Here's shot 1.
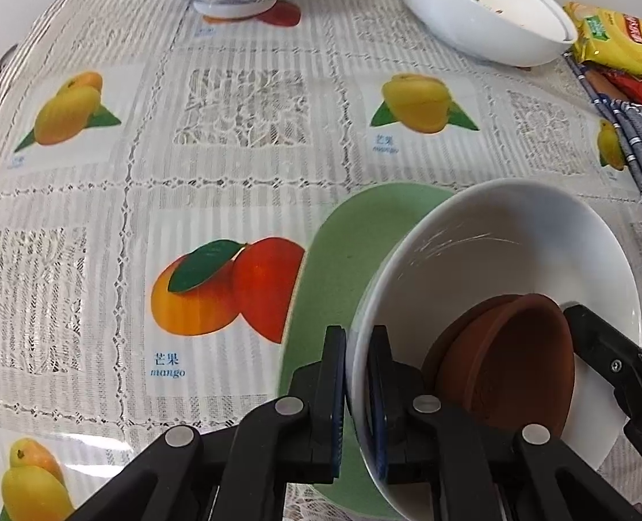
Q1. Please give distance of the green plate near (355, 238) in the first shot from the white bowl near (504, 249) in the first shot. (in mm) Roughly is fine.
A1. 61

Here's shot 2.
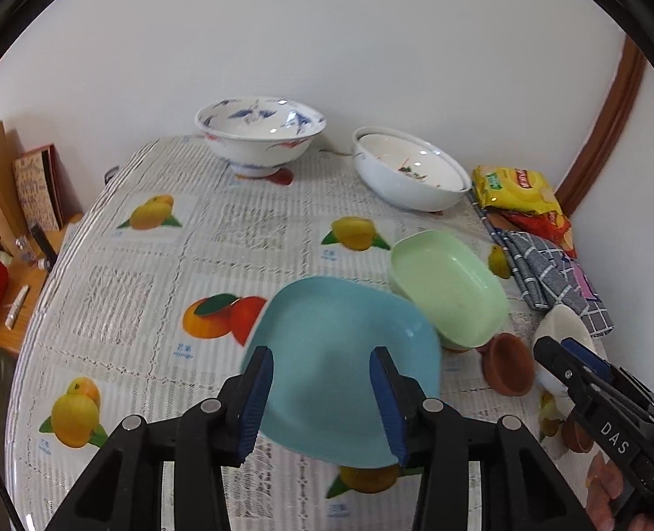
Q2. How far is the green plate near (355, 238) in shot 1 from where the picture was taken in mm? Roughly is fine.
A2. 144

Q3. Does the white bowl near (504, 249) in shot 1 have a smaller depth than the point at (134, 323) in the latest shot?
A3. Yes.

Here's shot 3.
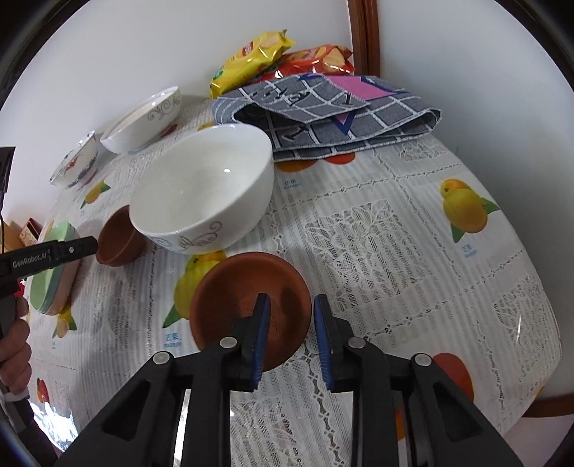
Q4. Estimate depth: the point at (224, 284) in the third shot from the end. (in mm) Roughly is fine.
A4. 168

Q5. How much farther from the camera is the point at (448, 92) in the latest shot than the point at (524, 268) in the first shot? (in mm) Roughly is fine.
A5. 120

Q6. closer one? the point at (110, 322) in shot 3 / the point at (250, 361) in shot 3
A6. point at (250, 361) in shot 3

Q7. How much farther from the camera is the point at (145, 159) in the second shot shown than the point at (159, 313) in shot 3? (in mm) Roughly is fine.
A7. 200

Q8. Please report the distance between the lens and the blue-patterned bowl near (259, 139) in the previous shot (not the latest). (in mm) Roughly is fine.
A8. 284

